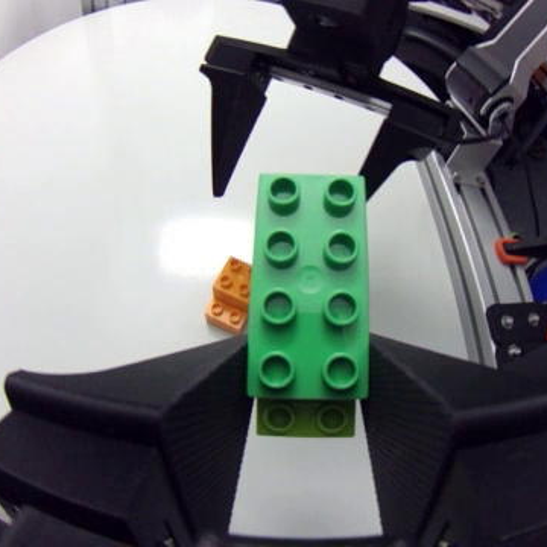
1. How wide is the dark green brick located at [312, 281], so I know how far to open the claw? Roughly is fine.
3 centimeters
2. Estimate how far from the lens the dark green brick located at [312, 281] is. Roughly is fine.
9 centimeters
